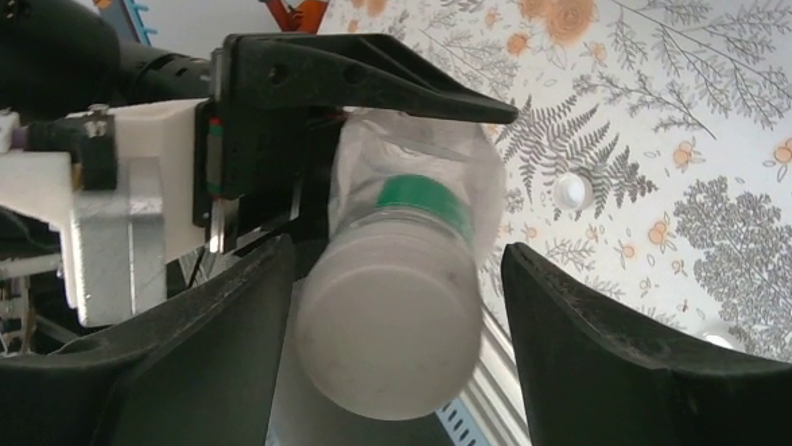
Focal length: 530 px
1. gap between jaw tips and the white bottle cap at [387, 326]?
About 1.7in.
